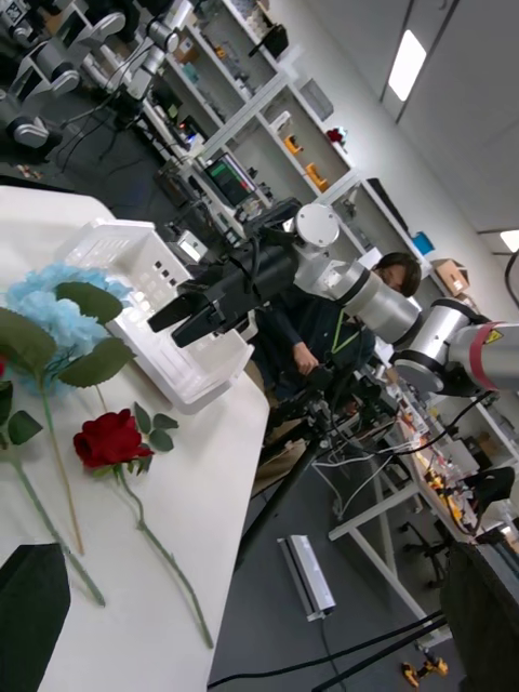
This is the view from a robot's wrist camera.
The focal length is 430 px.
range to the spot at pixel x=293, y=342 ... 1719mm
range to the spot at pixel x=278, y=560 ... 2136mm
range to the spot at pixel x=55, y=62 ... 1931mm
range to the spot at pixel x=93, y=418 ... 582mm
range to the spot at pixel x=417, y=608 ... 2916mm
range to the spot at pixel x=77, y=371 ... 490mm
